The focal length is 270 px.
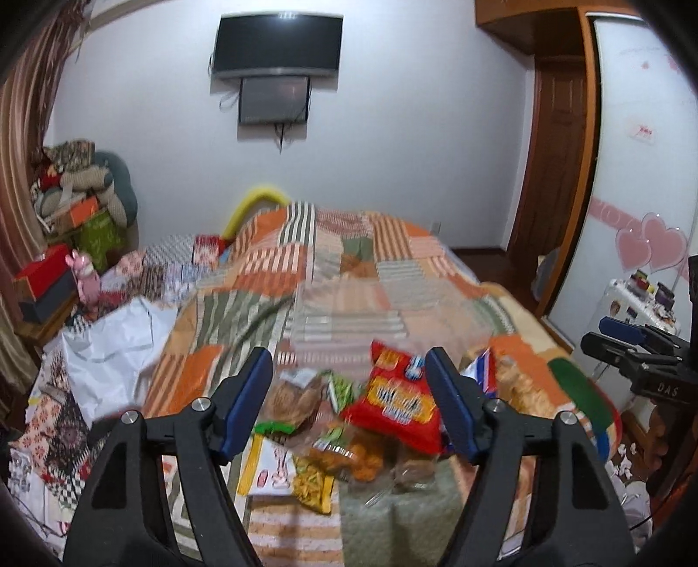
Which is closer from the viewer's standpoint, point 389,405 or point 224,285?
point 389,405

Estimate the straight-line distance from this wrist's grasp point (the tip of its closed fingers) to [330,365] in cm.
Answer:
20.8

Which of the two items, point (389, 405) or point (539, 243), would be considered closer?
point (389, 405)

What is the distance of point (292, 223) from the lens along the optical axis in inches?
31.01

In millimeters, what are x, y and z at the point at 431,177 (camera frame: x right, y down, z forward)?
(594, -758, 1776)

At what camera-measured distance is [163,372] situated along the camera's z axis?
0.363 meters

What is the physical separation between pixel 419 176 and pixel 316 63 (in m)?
1.042

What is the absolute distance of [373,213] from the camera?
1.007 m

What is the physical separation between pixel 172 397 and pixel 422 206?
191.0 centimetres

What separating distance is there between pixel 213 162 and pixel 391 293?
139.0 cm

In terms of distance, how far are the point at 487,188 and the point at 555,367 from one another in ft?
6.704

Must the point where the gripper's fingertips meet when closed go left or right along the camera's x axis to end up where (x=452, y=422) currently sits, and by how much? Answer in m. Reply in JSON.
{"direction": "right", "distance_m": 0.034}

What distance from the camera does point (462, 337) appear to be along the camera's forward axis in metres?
0.409

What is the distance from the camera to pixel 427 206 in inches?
74.69

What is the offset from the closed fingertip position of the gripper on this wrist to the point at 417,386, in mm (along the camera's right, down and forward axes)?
(65, 65, 107)

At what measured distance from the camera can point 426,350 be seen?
379 millimetres

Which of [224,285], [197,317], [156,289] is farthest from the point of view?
[156,289]

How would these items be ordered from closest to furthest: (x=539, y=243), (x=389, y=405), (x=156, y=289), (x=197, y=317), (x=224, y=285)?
(x=389, y=405) → (x=197, y=317) → (x=224, y=285) → (x=156, y=289) → (x=539, y=243)

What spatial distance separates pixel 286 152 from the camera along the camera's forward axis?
4.721 ft

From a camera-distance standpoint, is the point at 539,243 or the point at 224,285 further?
the point at 539,243

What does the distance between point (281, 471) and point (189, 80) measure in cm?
179.2

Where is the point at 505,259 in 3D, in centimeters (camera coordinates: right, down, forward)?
(147.9, -21.5, 222.9)

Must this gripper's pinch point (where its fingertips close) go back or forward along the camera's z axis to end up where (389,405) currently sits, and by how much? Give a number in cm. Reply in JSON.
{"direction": "forward", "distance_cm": 8.1}

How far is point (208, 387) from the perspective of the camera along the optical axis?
314 mm

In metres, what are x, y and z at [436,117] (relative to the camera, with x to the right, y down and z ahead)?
(0.606, -1.142, 1.540)

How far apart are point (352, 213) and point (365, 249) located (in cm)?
23.9

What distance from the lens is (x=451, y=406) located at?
78 millimetres
